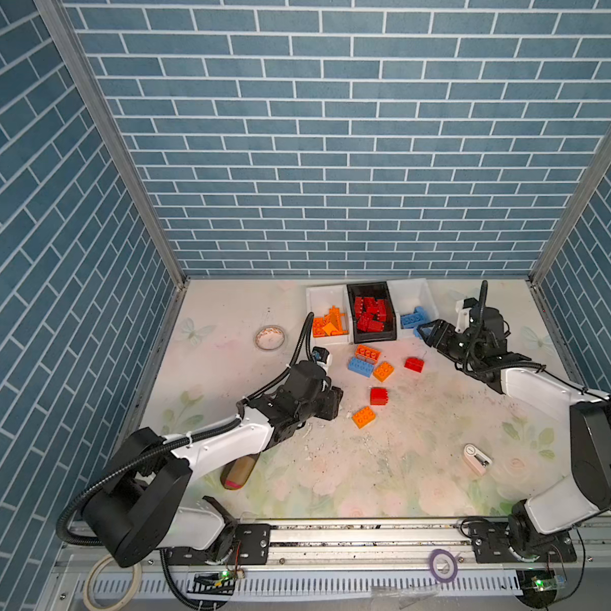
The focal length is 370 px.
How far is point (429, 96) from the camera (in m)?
0.839
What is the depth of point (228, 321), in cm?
112.0
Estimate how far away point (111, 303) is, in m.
0.904
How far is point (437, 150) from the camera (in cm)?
94.1
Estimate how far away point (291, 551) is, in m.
0.749
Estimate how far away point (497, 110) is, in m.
0.866
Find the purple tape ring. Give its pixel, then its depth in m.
(443, 566), 0.731 m
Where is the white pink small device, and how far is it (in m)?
(476, 458), 0.846 m
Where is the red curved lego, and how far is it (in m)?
(410, 363), 1.020 m
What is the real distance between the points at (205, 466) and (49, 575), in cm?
53.7
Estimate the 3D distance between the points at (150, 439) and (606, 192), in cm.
112.5
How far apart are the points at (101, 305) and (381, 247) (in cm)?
77.0
